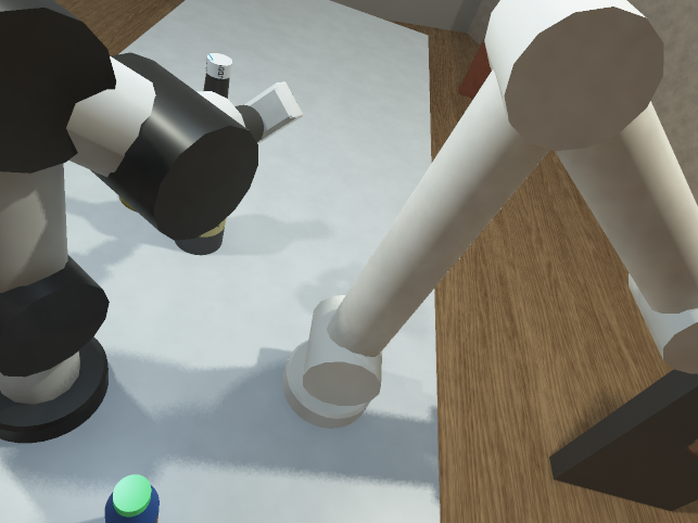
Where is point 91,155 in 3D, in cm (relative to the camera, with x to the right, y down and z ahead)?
(-17.7, -7.3, 33.1)

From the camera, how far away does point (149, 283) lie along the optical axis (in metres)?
0.69

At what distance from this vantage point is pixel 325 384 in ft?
1.86

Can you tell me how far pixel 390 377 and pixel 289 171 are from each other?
47.7cm

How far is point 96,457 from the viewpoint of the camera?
0.52 meters

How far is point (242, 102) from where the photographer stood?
3.651 ft

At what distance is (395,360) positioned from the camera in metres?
0.73

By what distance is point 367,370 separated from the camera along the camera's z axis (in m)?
0.54

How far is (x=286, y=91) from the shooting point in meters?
0.51

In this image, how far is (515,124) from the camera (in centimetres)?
33.2

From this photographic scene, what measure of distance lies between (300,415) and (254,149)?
0.36 m

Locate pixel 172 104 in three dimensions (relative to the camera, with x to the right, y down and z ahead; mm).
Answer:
(-126, -112, 345)

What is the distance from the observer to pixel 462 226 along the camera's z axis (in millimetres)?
413

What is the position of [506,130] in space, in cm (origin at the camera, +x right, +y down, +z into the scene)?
(11.3, -9.4, 35.5)

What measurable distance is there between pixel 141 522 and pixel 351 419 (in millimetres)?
274

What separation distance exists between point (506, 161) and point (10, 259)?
0.38 meters
